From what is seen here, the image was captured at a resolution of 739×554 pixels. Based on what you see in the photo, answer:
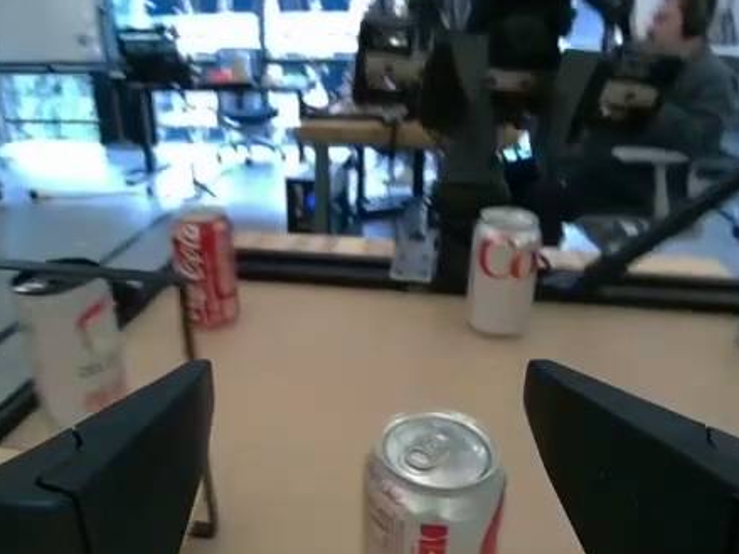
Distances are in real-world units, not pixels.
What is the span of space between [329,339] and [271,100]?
11.363ft

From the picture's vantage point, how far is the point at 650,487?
76 mm

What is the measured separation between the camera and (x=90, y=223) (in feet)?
11.09

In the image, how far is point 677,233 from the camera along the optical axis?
638 millimetres

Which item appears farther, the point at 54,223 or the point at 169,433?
the point at 54,223

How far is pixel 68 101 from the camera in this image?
3768 mm

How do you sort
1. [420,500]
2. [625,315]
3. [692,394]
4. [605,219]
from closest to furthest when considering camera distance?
[420,500], [692,394], [625,315], [605,219]

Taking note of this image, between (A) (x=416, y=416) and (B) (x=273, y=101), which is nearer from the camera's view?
(A) (x=416, y=416)

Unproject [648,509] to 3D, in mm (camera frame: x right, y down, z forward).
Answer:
(37, 31, 76)

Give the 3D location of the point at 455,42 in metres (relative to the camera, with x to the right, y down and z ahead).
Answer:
(0.057, -0.158, 0.376)

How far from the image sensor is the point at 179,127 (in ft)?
12.74

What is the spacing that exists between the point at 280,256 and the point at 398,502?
0.55m

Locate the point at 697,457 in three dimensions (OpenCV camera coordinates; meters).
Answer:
(0.040, 0.022, 0.069)

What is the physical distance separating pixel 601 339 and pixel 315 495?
36.3cm

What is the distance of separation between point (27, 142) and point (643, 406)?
15.938 ft

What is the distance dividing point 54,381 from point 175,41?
373.0 centimetres

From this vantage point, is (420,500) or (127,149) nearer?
(420,500)

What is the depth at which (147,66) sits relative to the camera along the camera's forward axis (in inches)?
137.37

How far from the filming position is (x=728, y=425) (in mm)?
468

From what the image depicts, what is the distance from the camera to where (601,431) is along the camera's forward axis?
0.279 feet

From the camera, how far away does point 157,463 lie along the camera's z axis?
75 mm

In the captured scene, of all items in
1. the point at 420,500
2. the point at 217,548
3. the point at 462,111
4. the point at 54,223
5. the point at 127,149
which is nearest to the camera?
the point at 420,500

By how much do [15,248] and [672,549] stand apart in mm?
3496
